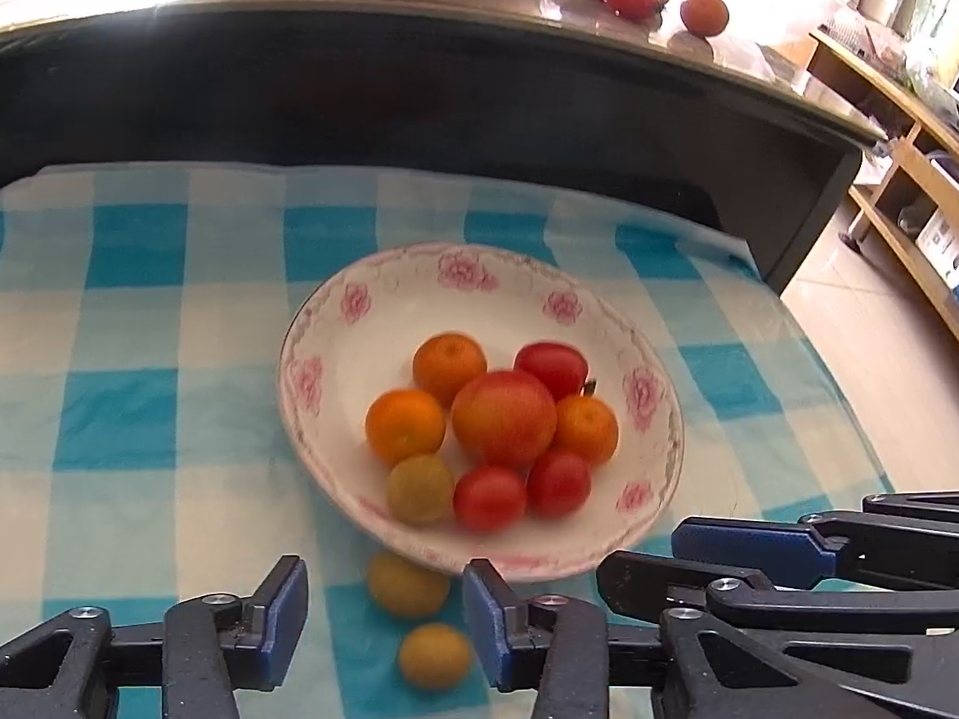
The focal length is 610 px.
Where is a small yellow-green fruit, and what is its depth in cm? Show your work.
Pixel: (419, 489)
Edges: (420, 455), (420, 527)
Size in pixels = 527 - 455 = 72 px
Physical size ≈ 2.8 cm
Depth = focal length × physical size / size in pixels = 610 × 2.8 / 72 = 23.7 cm
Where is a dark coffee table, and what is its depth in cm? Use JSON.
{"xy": [391, 82], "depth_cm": 29.1}
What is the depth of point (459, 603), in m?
0.236
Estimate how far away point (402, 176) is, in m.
0.341
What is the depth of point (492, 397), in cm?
24.4
